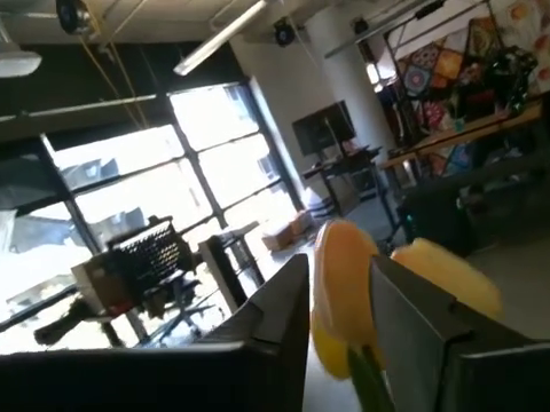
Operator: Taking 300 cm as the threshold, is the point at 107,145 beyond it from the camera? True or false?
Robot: true
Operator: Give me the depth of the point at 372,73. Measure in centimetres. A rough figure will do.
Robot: 518 cm.
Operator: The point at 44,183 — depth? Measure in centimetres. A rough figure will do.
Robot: Close to 371 cm.
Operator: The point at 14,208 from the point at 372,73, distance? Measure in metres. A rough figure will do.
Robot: About 4.49 m.
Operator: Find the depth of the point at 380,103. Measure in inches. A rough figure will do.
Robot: The camera is 205 in from the point at 380,103.
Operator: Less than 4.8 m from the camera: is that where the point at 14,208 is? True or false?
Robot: true
